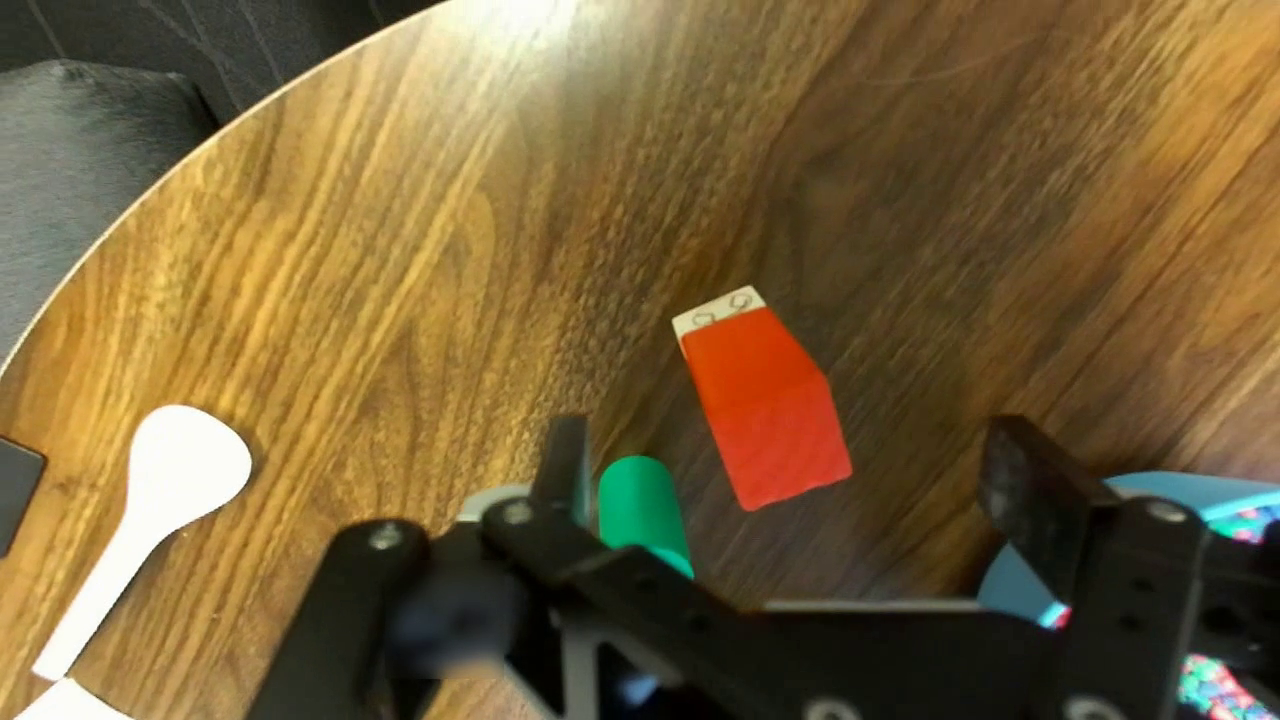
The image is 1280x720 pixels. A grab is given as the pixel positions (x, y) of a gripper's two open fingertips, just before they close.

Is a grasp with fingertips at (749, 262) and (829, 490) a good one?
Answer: Yes

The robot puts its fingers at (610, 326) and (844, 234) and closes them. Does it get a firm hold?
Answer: No

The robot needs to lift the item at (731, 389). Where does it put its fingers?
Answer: [[667, 428], [845, 365]]

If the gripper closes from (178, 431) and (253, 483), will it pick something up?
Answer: No

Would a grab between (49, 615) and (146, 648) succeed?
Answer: No

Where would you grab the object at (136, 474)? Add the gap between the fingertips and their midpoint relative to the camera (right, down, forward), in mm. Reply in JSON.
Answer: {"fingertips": [[96, 505], [207, 549]], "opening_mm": 40, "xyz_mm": [-181, 60, 269]}

